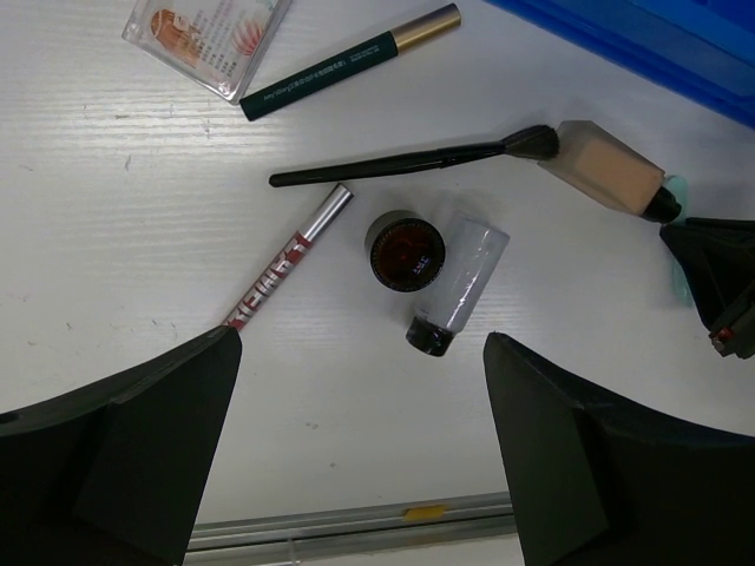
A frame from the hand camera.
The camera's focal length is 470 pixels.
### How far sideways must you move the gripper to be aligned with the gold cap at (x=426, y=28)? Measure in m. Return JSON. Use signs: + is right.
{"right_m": 0.032}

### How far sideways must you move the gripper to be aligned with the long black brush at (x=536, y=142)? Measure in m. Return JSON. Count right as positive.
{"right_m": 0.100}

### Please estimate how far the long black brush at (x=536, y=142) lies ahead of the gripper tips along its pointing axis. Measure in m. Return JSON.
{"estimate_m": 0.163}

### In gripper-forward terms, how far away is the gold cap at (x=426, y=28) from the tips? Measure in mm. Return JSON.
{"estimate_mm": 191}

